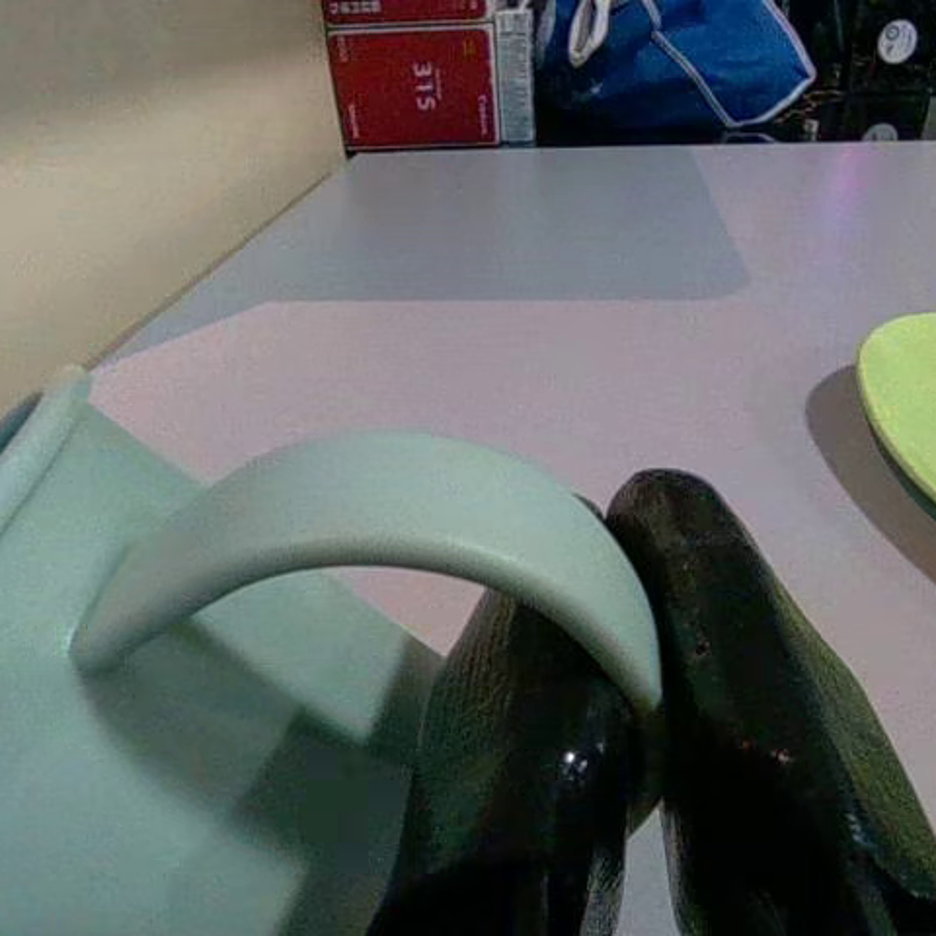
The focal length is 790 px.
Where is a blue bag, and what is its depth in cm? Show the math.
Pixel: (623, 63)
Opposite edges: (537, 65), (812, 65)
Apparent size = 812 - 537 = 275 px
True size ≈ 28.7 cm
Distance = focal length · true size / apparent size = 790 · 28.7 / 275 = 82.4 cm
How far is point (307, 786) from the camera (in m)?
0.08
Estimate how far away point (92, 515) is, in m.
0.07
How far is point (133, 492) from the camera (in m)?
0.08
